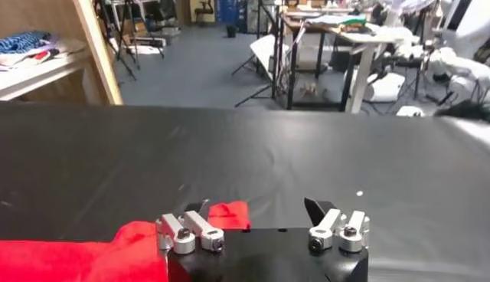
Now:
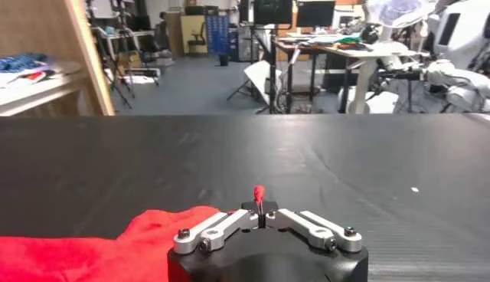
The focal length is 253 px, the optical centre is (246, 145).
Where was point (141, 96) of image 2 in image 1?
[146, 68]
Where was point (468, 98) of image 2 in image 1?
[470, 88]
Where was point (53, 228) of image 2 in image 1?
[60, 213]
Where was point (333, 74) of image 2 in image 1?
[341, 52]
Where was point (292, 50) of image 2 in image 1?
[298, 28]
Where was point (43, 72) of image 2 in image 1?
[48, 51]
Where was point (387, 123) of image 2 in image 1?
[360, 125]
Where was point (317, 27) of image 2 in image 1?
[328, 1]
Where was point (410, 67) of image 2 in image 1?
[412, 55]
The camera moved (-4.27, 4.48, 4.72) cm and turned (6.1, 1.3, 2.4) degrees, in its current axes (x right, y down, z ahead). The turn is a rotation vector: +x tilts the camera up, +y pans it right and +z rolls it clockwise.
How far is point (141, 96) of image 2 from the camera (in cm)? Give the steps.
Match in image 1: (146, 68)
Lens distortion: small
Without the rotation = (146, 68) rotated by (-6.1, -1.3, -2.4) degrees = (139, 100)
Parallax in y = 100 - 96 = 4 px, too small to triangulate
Estimated depth ≈ 346.5 cm
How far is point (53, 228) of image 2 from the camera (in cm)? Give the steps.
Match in image 1: (60, 213)
Lens distortion: small
Without the rotation = (60, 213) rotated by (-6.1, -1.3, -2.4) degrees = (48, 253)
Parallax in y = 253 - 228 = 25 px
Pixels from centre = 253 - 145 = 108 px
Depth = (focal length · move down - pixels from centre · move ahead) / parallax = (253 · 4.48 - 108 · 4.72) / 25 = (1133.44 - 509.76) / 25 = 623.68 / 25 = 24.9 cm
